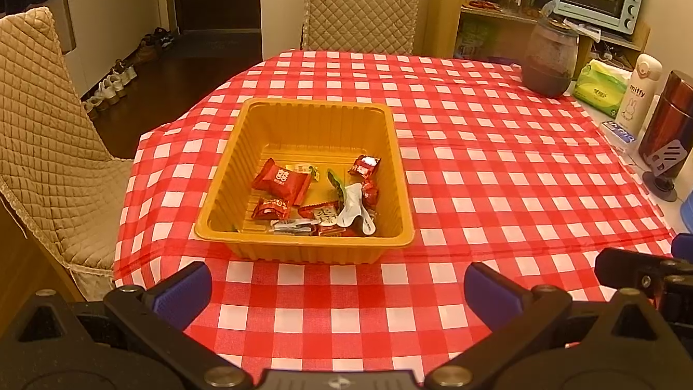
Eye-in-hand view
Measured lengthwise in real life, which is shorter, the jar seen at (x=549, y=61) or the yellow tray seen at (x=321, y=133)?
Answer:
the jar
left or right: which way does the red snack packet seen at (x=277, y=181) go to reach the jar?
Answer:
right
Given the yellow tray seen at (x=321, y=133), is the jar left or right of it in the image?
Answer:
right
To reach where the jar sits, must the red snack packet move closer to the camera or farther from the camera?
Answer:
farther
quick one: in the image, would the jar go down or up to get to the red snack packet?
Answer:
down
Answer down or up: on screen, which way is the yellow tray seen at (x=321, y=133) from the jar?
Answer:
down
